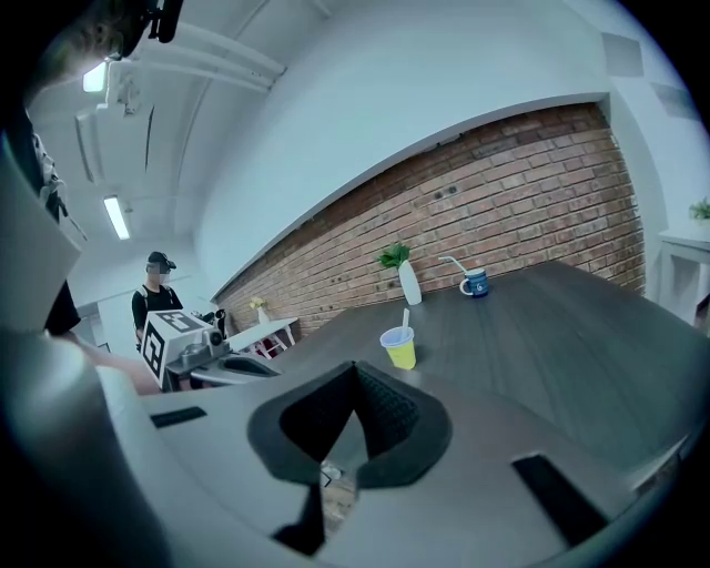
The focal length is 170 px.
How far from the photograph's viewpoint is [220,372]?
0.473ft

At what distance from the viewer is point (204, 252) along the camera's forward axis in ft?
7.983

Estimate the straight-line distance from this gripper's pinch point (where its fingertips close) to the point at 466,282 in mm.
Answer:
618

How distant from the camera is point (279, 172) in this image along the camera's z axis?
101.8 centimetres

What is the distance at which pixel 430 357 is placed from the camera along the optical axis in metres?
0.352

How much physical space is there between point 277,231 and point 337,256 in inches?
20.30

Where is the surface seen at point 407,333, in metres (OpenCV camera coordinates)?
(0.119, 0.119, 0.359)

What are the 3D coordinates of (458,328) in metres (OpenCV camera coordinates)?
(0.289, 0.134, 0.413)

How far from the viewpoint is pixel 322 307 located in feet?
4.206

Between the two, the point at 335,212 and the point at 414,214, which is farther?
the point at 335,212

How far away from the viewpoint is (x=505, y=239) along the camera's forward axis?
59.1 cm

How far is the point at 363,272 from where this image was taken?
1.022 meters

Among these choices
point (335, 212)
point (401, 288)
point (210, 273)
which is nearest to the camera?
point (401, 288)

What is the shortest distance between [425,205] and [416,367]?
28.47 inches

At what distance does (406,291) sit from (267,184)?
1257 millimetres

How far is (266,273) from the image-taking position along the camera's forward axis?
1.603 meters

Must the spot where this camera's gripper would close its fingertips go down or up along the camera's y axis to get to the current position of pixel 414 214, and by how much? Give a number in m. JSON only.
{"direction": "up", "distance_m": 0.386}

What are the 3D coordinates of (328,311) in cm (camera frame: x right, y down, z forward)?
(-19.8, 23.3, 125.5)

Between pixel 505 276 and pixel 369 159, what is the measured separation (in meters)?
0.821

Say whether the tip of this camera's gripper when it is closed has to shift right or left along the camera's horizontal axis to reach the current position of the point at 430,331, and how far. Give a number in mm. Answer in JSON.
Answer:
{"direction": "right", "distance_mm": 236}

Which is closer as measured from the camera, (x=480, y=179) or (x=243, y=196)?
(x=480, y=179)

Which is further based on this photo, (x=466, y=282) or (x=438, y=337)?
(x=466, y=282)

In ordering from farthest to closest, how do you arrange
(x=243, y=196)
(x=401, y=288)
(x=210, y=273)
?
(x=210, y=273) → (x=243, y=196) → (x=401, y=288)

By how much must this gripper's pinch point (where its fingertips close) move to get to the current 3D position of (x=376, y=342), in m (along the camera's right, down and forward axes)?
(0.079, 0.152, 0.430)

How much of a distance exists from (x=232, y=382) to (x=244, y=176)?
180.7 cm

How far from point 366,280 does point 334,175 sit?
24.73 inches

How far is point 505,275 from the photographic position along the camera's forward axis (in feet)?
1.955
